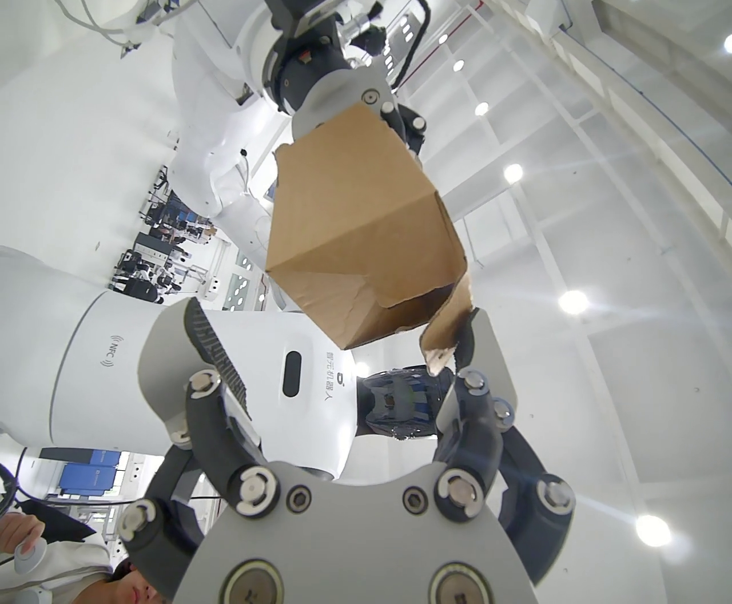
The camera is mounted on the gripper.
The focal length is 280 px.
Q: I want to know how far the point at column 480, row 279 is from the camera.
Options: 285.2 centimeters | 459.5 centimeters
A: 459.5 centimeters
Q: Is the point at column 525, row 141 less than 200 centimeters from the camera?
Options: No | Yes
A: No
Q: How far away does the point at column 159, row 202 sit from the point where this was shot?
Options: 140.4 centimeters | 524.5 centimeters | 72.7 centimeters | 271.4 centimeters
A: 524.5 centimeters
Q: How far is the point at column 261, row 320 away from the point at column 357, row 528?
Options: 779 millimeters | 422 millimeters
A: 422 millimeters
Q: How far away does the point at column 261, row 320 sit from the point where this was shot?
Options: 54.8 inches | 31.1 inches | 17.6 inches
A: 17.6 inches
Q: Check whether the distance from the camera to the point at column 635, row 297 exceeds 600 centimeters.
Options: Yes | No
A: No
